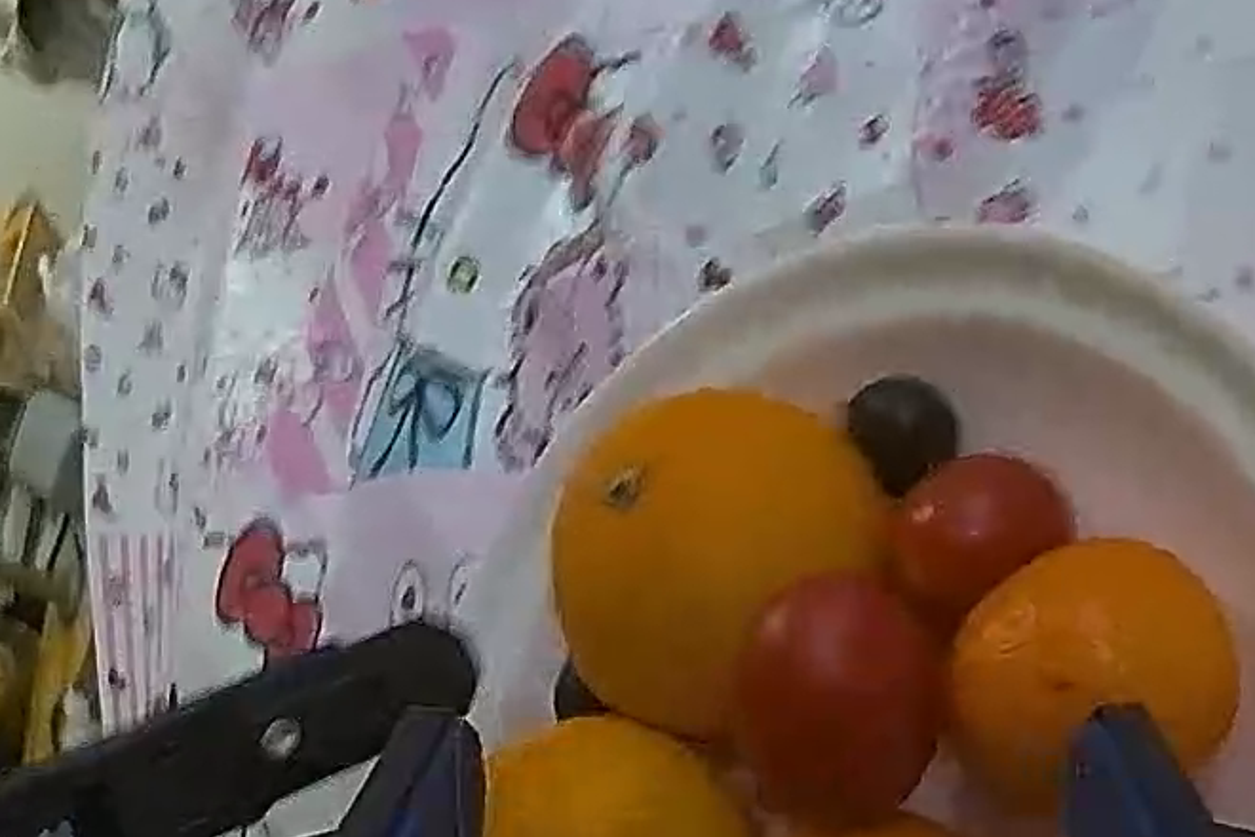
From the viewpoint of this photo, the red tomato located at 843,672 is 6 inches away.
